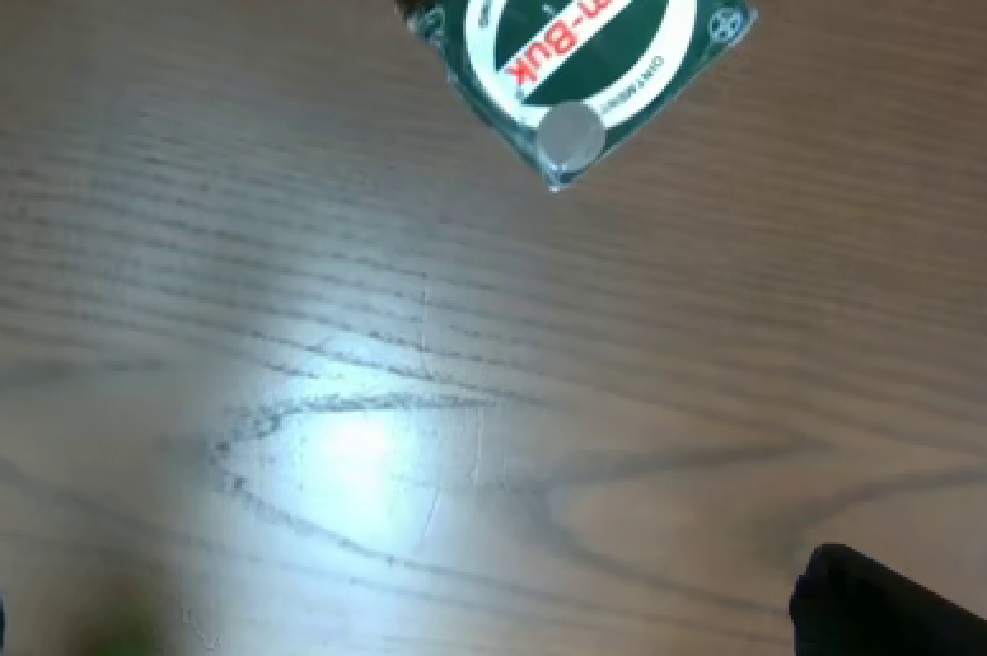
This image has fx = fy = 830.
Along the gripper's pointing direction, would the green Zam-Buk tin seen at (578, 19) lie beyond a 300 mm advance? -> No
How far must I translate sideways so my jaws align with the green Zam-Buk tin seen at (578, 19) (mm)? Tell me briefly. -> Roughly 45 mm to the right.
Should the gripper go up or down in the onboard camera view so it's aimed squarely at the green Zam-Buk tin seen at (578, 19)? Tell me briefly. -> Up, as the camera sees it.
